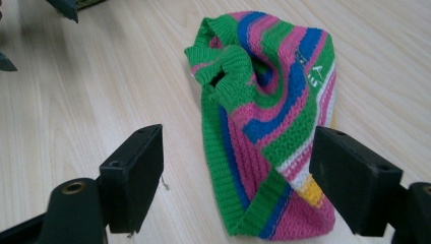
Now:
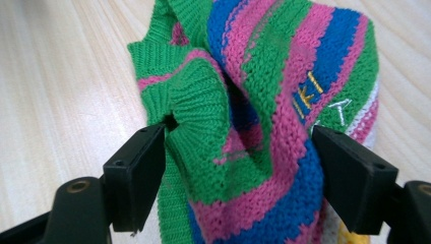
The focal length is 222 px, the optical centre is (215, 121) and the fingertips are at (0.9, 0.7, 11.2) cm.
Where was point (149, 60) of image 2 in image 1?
[200, 56]
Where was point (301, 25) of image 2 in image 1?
[288, 35]
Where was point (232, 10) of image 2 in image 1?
[249, 23]
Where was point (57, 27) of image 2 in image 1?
[131, 45]
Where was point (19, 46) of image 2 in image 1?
[107, 56]
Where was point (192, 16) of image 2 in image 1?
[226, 31]
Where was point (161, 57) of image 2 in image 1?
[206, 54]
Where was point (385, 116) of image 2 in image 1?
[344, 88]
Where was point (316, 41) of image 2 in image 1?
[297, 42]
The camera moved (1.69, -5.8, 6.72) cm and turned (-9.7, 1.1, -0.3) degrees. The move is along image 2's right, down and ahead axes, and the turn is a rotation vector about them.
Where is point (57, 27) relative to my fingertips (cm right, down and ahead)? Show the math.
In image 1: (131, 45)
Lens distortion: small
With the camera's turn undone = (131, 45) rotated by (9.7, -1.1, 0.3) degrees = (120, -1)
Disparity in x = 120 - 57 = 63 px
Pixels from centre = 120 - 215 = -95 px
Depth = (focal length * move right - pixels from centre * move ahead) / disparity = (222 * 1.69 - (-95) * 6.72) / 63 = (375.18 - (-638.4)) / 63 = 1013.58 / 63 = 16.1 cm
Right of the camera ~ -11.6 cm
Down from the camera ~ -6.9 cm
From the fingertips = (right, down, depth) - fingertips = (-11.6, -6.9, 16.1) - (0.9, 0.7, 11.2) = (-12.5, -7.6, 4.9) cm
Between the fingers? no
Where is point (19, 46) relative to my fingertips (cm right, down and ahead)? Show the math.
In image 1: (107, 56)
Lens distortion: small
With the camera's turn undone = (107, 56) rotated by (9.7, -1.1, 0.3) degrees = (94, 11)
Disparity in x = 94 - 19 = 75 px
Pixels from centre = 94 - 215 = -121 px
Depth = (focal length * move right - pixels from centre * move ahead) / disparity = (222 * 1.69 - (-121) * 6.72) / 75 = (375.18 - (-813.12)) / 75 = 1188.3 / 75 = 15.8 cm
Right of the camera = (x - centre x) * depth / focal length = (19 - 215) * 15.8 / 222 = -13.9 cm
Down from the camera = (y - centre y) * depth / focal length = (46 - 121) * 15.8 / 222 = -5.3 cm
From the fingertips = (right, down, depth) - fingertips = (-13.9, -5.3, 15.8) - (0.9, 0.7, 11.2) = (-14.8, -6.0, 4.6) cm
Between the fingers? no
